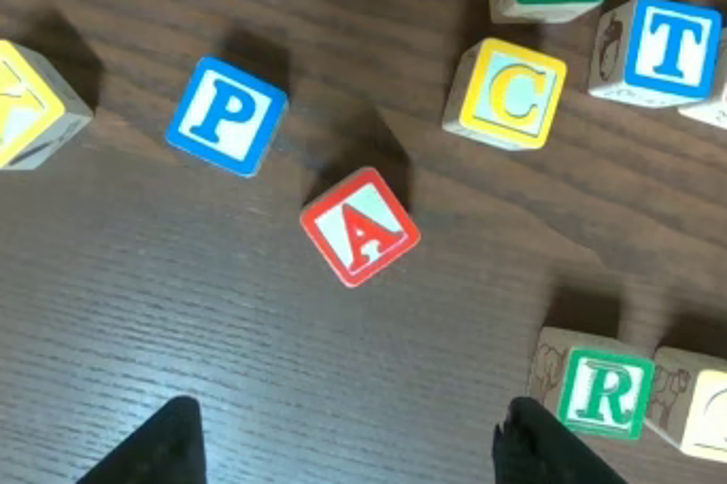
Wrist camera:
**Question:** Using top-left origin pixel coordinates, which of the block located at (11, 107) or the yellow-faced cube located at (711, 406) has the minimum vertical coordinate?
**Answer:** the block

**Question:** Which of the block located at (11, 107) or the yellow-faced cube located at (711, 406) survives longer if the picture is cropped downward from its top?
**Answer:** the yellow-faced cube

**Question:** On a mirror-reversed display of this view, which side of the block located at (11, 107) would the yellow-faced cube located at (711, 406) show up on, right or left?
**Answer:** left

**Question:** Pushing the block located at (11, 107) leftward: does that bring it nearer the image centre?
**Answer:** no

**Question:** If this photo were printed as a transparency, would the yellow-faced cube located at (711, 406) appear on the left or right when viewed face-up?
**Answer:** right

